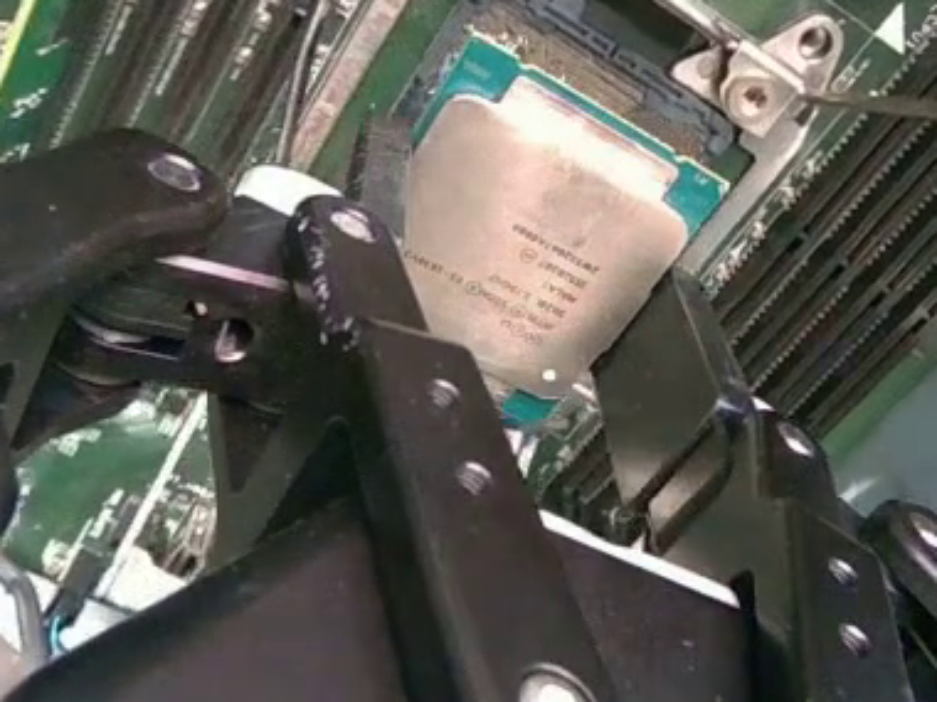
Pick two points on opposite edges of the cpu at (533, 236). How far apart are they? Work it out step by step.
Real span ≈ 4.3 cm
Edge pixels: (415, 147), (636, 313)
Span in pixels = sqrt((636 - 415)^2 + (313 - 147)^2) = 276 px
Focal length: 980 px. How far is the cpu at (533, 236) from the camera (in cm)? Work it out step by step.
Distance from the camera = focal length * real span / span in pixels = 980 * 4.3 / 276 = 15.3 cm
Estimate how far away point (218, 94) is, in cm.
17.0
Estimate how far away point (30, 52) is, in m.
0.143
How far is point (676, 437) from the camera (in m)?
0.129
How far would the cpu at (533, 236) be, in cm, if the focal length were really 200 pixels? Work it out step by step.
Distance from the camera = focal length * real span / span in pixels = 200 * 4.3 / 276 = 3.1 cm
